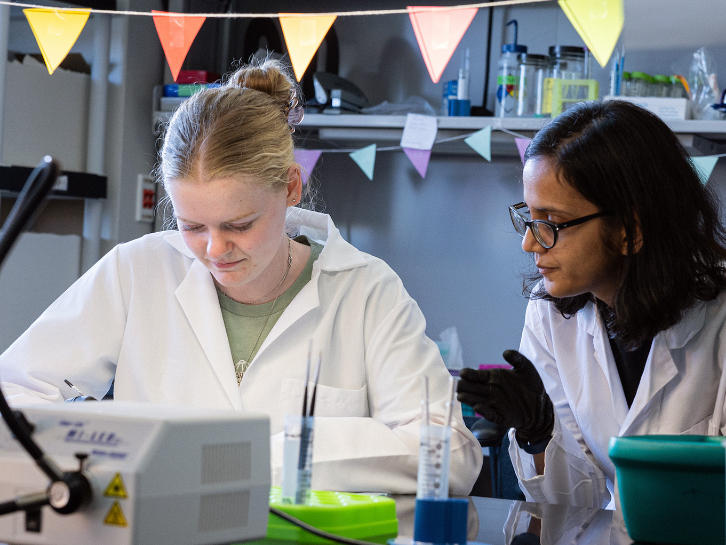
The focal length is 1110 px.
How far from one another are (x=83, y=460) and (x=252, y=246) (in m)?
0.83

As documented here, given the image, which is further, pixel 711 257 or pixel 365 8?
pixel 365 8

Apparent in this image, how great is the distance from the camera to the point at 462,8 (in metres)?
2.10

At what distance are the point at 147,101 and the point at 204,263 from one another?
6.84ft

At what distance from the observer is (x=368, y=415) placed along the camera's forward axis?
182 centimetres

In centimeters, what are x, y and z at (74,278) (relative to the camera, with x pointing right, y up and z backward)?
(-90, -2, -351)

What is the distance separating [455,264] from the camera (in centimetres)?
382

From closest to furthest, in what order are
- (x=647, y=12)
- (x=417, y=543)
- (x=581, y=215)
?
(x=647, y=12)
(x=417, y=543)
(x=581, y=215)

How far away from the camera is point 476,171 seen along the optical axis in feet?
12.4

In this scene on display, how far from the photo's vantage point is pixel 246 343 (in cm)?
189

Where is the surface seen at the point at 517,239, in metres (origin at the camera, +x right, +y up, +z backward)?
(0.52, 0.11, -3.73)

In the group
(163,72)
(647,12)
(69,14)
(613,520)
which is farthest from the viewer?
(163,72)

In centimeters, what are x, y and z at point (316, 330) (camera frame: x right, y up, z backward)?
(-8, -10, -185)

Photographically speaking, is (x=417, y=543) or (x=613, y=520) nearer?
(x=417, y=543)

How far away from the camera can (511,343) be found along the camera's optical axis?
3759 mm

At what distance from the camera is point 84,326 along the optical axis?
6.04ft

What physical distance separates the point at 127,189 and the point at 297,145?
0.59 m

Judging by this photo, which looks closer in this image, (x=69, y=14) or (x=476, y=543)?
(x=476, y=543)

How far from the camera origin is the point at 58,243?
3.48m

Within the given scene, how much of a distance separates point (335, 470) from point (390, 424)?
255mm

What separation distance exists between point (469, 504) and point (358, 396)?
0.41 meters

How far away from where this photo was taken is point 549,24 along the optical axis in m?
3.71

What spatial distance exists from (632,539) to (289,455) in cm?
38
